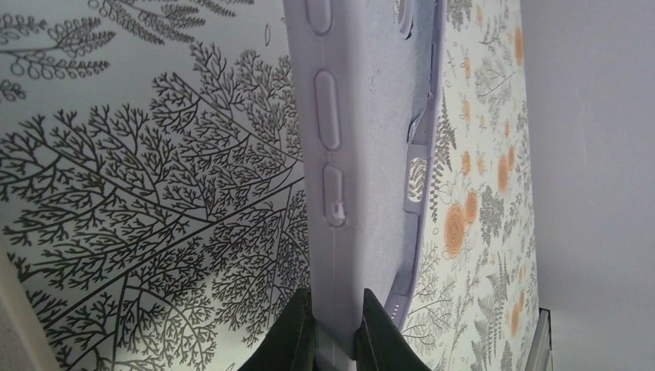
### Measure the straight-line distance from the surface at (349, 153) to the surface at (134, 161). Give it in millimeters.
62 mm

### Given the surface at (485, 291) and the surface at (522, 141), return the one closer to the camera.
the surface at (485, 291)

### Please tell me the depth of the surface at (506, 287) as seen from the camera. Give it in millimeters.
380 mm

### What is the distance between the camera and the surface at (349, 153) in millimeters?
55 mm

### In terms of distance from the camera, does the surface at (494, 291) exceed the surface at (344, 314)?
yes

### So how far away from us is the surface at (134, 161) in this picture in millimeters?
86 mm

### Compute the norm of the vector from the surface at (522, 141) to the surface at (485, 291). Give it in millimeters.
219 mm

